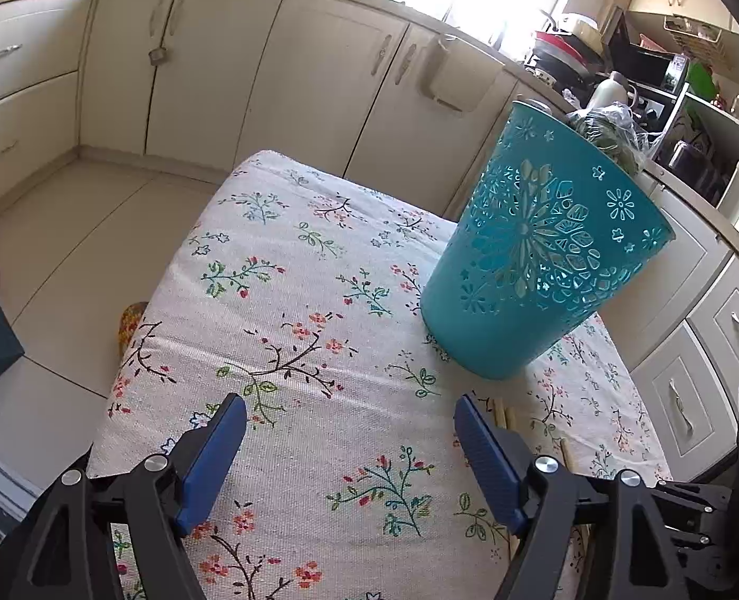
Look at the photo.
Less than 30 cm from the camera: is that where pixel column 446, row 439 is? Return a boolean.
true
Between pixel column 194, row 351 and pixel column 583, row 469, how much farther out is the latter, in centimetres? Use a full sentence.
Pixel column 583, row 469 sits deeper in the scene than pixel column 194, row 351, by 4.6 cm.
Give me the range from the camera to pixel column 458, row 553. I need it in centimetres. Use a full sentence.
Along the camera's viewing axis, pixel column 458, row 553 is 11.4 cm out.
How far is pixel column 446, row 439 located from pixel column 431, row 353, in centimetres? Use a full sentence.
The estimated distance from pixel column 431, row 353 to pixel column 446, row 439 is 6.1 cm.
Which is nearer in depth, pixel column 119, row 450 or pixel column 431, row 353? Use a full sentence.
Comparing pixel column 119, row 450 with pixel column 431, row 353, the nearer to the camera is pixel column 119, row 450.
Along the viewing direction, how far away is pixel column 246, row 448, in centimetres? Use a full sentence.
The depth of pixel column 246, row 448 is 11.7 cm.
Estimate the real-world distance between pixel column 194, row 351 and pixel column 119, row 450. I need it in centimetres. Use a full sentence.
A straight line from pixel column 194, row 351 to pixel column 119, row 450 would be 6.1 cm long.
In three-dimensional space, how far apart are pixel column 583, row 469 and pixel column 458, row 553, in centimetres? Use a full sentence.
The real-world distance between pixel column 583, row 469 and pixel column 458, row 553 is approximately 13.9 cm.
